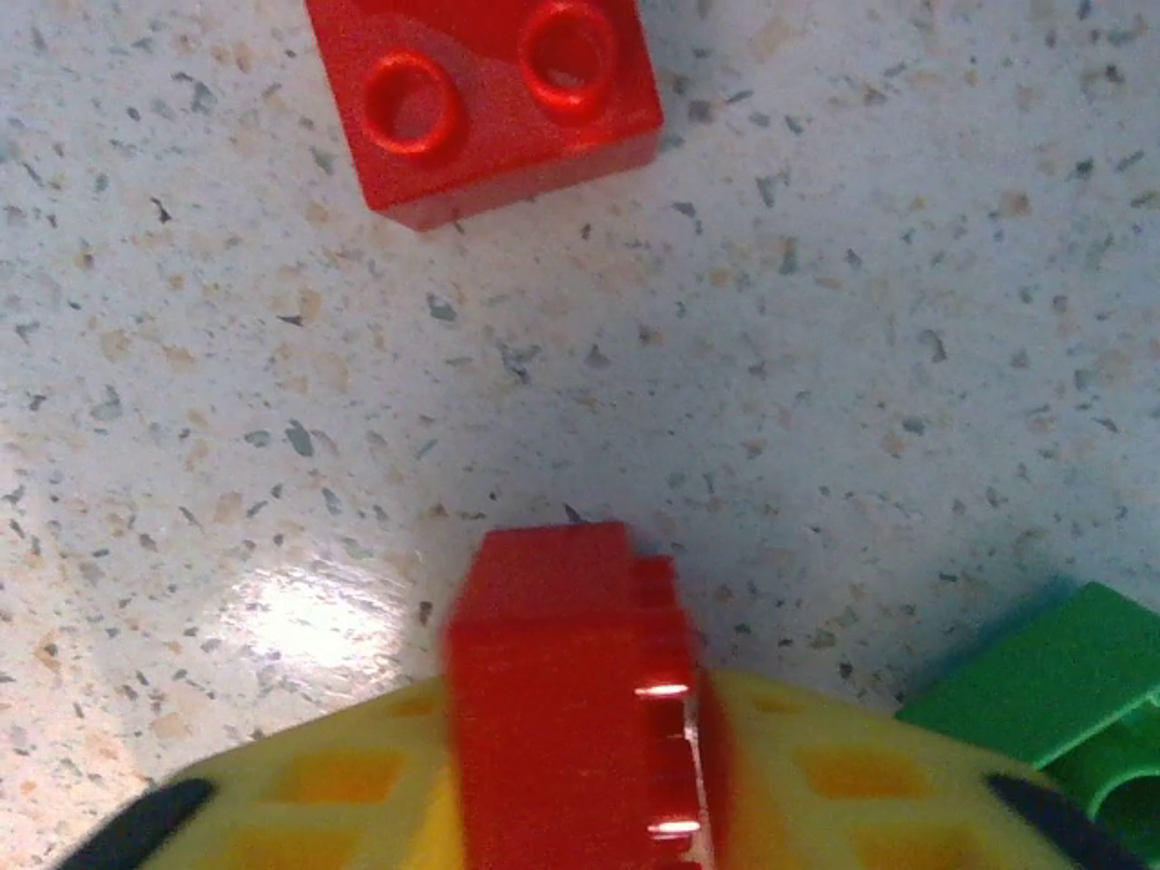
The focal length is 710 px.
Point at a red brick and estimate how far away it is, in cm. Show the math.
Pixel: (571, 698)
Endpoints: (448, 706), (696, 692)
Size in the image = √((696 - 448)² + (706 - 692)²) = 248 px
True size ≈ 2.4 cm
Depth = focal length × true size / size in the image = 710 × 2.4 / 248 = 6.9 cm
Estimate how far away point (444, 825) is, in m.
0.062
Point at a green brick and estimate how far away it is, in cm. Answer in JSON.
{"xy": [1070, 698], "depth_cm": 7.9}
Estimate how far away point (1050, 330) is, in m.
0.090
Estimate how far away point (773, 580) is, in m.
0.097
